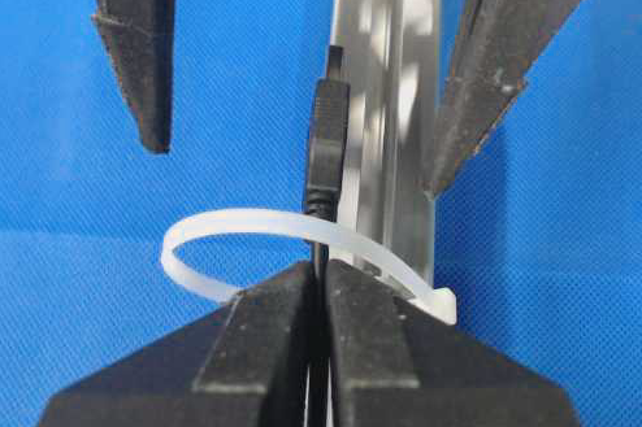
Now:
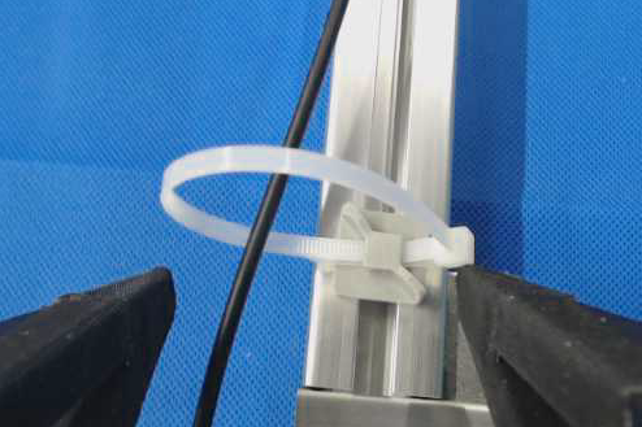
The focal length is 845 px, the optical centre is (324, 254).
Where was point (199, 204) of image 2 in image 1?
[198, 266]
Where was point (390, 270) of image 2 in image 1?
hidden
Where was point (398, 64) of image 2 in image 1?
[384, 138]
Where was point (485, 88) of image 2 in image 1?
[466, 162]
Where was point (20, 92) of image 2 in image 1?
[25, 166]
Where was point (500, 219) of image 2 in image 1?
[484, 284]
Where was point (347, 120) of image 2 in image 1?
hidden
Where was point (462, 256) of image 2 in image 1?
[446, 315]
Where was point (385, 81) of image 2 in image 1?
[372, 153]
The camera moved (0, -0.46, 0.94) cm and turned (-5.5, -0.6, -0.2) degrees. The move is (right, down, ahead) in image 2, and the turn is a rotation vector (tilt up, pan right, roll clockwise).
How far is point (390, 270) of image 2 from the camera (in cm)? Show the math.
Match in image 1: hidden, so can't triangulate
Depth by eye: about 17.8 cm
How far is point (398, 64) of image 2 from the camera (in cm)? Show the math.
Match in image 1: (384, 138)
Lens distortion: small
Without the rotation = (384, 138) rotated by (5.5, 0.6, 0.2) degrees = (395, 54)
Parallax in y = 54 - 64 = -10 px
Pixels from centre = 54 - 254 = -200 px
Depth = (focal length * move down - pixels from centre * move ahead) / parallax = (845 * (-0.46) - (-200) * 0.94) / (-10) = (-388.7 - (-188)) / (-10) = -200.7 / (-10) = 20.1 cm
